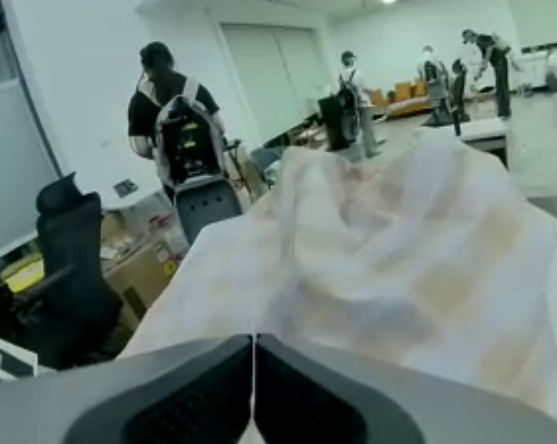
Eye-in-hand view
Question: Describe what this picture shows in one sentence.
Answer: A gripper points toward a rumpled, pale checked cloth in a bright white room, where several people wearing backpacks stand in the background and a black office chair is on the left.

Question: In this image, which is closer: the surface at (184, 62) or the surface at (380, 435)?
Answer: I'd say the surface at (380, 435).

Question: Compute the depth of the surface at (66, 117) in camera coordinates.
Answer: Roughly 6.4 feet from the viewpoint.

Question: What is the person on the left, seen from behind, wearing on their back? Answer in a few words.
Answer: a black and grey backpack

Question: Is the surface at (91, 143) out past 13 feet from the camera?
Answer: No

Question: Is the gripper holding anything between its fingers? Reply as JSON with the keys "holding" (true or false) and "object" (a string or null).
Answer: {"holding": false, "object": null}

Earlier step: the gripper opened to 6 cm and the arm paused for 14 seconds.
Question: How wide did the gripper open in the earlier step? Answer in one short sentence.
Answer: The gripper opened to 6 cm.

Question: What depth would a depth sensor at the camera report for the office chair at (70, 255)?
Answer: Estimated at 4.3 feet.

